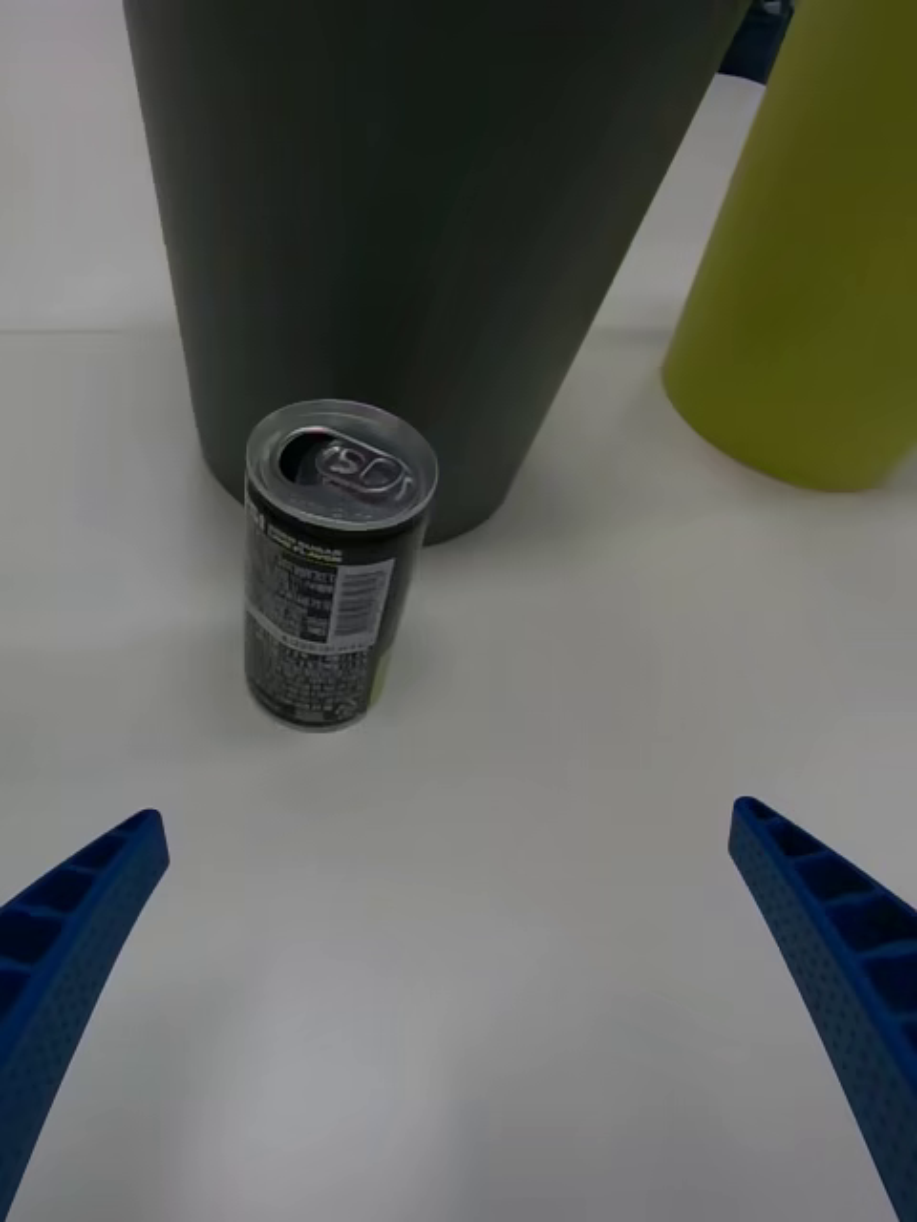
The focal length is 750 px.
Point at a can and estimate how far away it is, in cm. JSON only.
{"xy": [335, 520], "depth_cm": 19.3}
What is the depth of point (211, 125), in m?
0.207
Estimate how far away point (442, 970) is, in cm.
22.6
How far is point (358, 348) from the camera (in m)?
0.247
